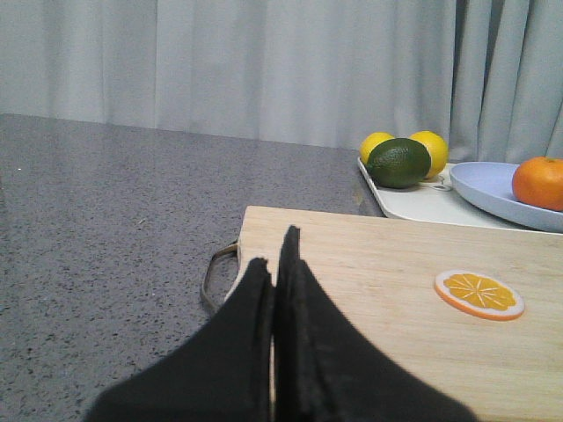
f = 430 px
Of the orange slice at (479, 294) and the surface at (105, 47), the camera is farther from the surface at (105, 47).
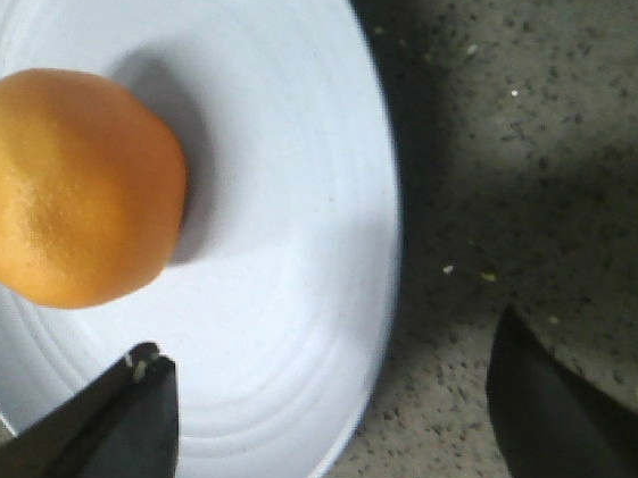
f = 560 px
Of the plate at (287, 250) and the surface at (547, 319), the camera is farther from the plate at (287, 250).
